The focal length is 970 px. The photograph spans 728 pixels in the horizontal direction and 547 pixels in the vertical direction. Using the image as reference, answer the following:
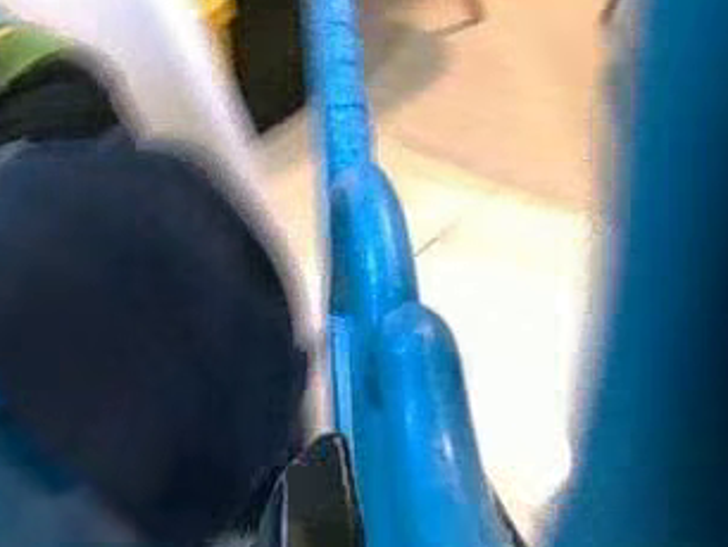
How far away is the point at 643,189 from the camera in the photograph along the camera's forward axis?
5.2 cm

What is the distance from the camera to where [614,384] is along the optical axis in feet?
0.172

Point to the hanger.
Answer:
(396, 424)

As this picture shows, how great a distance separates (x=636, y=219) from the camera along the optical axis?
0.052 m

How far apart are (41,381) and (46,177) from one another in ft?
0.204

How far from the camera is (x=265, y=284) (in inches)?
12.35

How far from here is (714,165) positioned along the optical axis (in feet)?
0.166

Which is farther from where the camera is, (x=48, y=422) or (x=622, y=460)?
(x=48, y=422)

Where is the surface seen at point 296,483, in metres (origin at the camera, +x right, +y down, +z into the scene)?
(-0.006, 0.019, 0.084)

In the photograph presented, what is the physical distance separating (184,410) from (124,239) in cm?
6.1

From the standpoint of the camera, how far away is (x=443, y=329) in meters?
0.080

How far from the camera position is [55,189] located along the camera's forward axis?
0.284 metres

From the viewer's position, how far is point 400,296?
0.312 feet

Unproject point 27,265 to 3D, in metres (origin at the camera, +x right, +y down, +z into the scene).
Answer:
(-0.099, -0.002, 0.273)

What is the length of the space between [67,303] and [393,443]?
226 mm

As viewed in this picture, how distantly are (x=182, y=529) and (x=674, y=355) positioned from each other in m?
0.304

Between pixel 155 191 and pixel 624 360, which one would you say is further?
pixel 155 191
